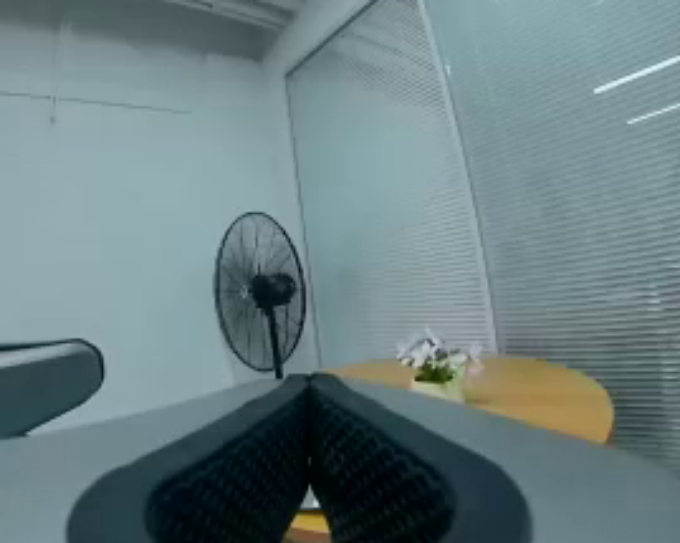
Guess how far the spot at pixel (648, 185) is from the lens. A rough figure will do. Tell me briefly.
It's 94 centimetres away.
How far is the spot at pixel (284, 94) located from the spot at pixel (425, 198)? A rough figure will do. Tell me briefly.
About 130 centimetres apart.
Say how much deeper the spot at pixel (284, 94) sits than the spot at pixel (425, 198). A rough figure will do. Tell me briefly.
That's about 70 centimetres.
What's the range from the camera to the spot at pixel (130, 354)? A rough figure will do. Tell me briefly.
Its depth is about 181 centimetres.
